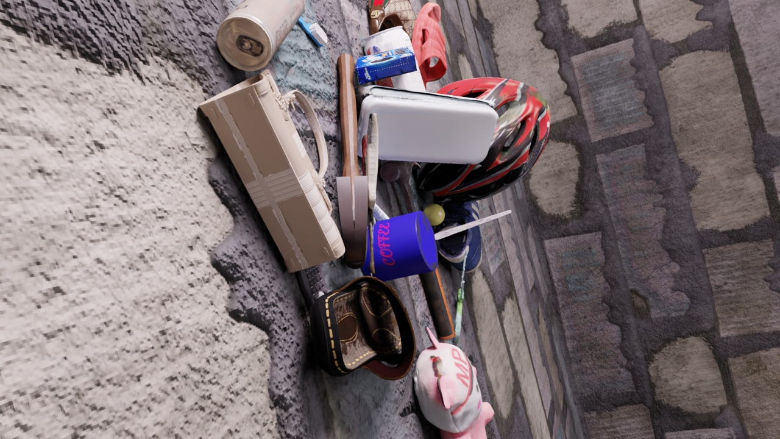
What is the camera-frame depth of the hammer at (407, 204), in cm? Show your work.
Edges: (393, 161), (441, 339)
Actual span parallel to the image plane ≈ 30.8 cm
Apparent span = √((441 - 393)² + (339 - 161)²) = 184 px
Focal length ≈ 560 px
Distance = focal length · actual span / apparent span = 560 · 30.8 / 184 = 93.7 cm
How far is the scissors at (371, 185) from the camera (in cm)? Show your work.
Edges: (371, 113), (370, 274)
Actual span parallel to the image plane ≈ 19.9 cm
Apparent span = √((371 - 370)² + (274 - 113)²) = 161 px
Distance = focal length · actual span / apparent span = 560 · 19.9 / 161 = 69.2 cm
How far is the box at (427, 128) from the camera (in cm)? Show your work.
Edges: (358, 120), (493, 137)
Actual span parallel to the image plane ≈ 20.2 cm
Apparent span = √((493 - 358)² + (137 - 120)²) = 136 px
Distance = focal length · actual span / apparent span = 560 · 20.2 / 136 = 83.2 cm
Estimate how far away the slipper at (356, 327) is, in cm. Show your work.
Edges: (310, 327), (412, 327)
Actual span parallel to the image plane ≈ 11.2 cm
Apparent span = 412 - 310 = 102 px
Distance = focal length · actual span / apparent span = 560 · 11.2 / 102 = 61.5 cm
